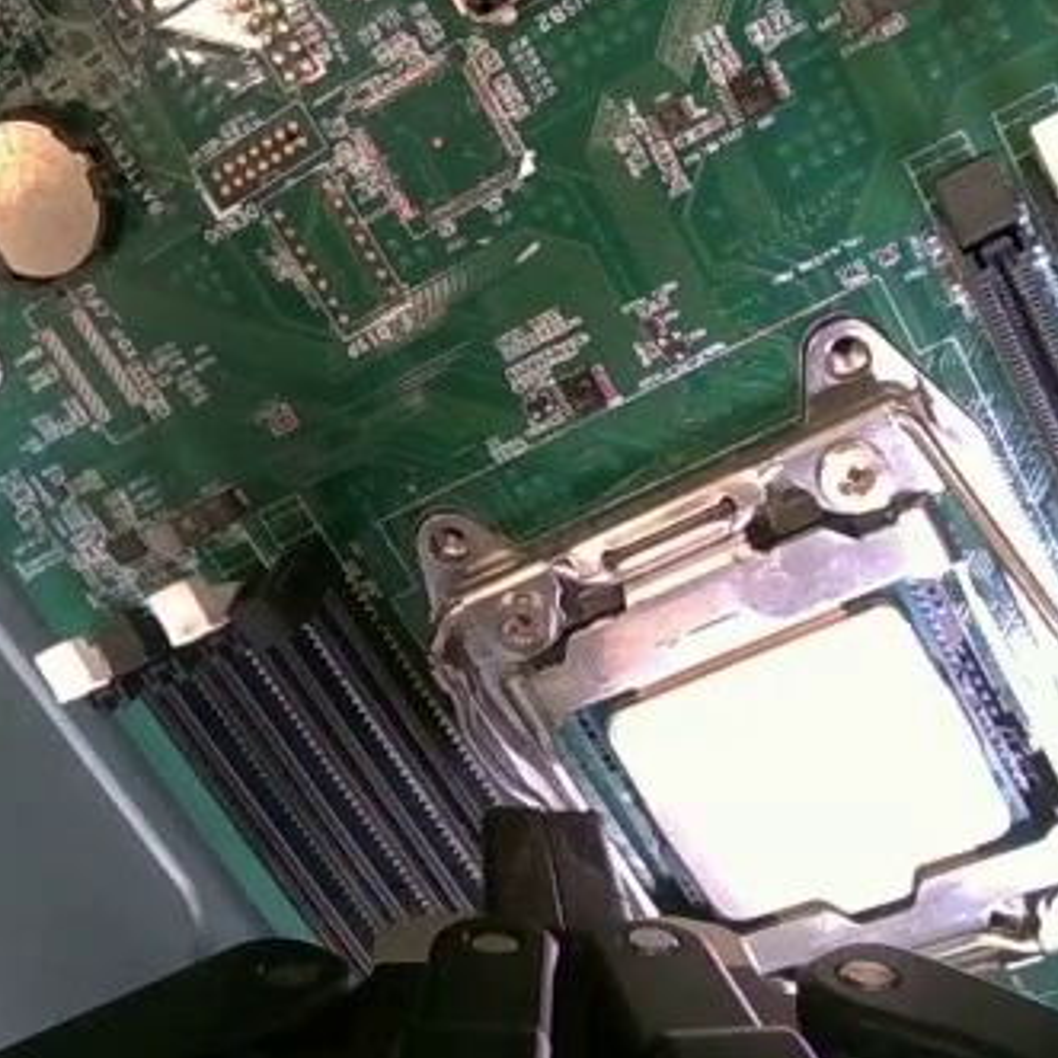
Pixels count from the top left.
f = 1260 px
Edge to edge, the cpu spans 1.7 in.
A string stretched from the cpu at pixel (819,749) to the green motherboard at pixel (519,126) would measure 3.5 in.
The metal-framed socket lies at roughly 6.2 in from the camera.
